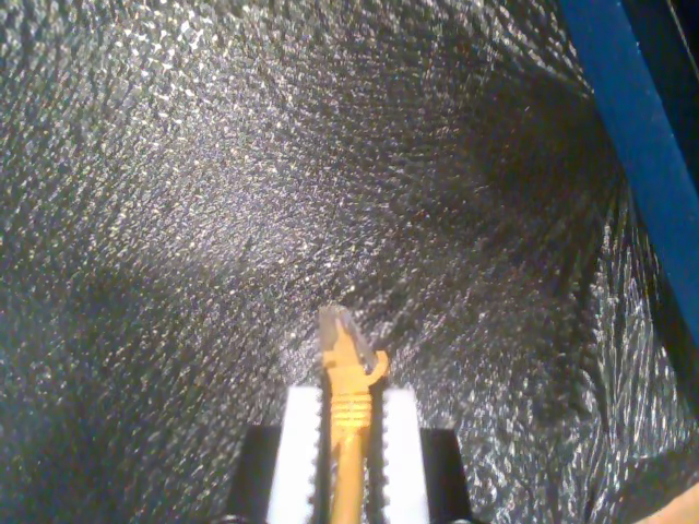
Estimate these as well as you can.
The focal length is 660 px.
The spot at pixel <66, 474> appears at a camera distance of 354 mm.
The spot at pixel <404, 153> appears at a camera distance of 412 mm.
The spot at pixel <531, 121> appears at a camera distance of 431 mm.
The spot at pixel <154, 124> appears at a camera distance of 388 mm.
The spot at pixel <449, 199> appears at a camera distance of 413 mm.
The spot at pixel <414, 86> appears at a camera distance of 420 mm.
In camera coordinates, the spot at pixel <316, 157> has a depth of 403 mm.
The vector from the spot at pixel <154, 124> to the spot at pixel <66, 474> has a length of 198 mm.
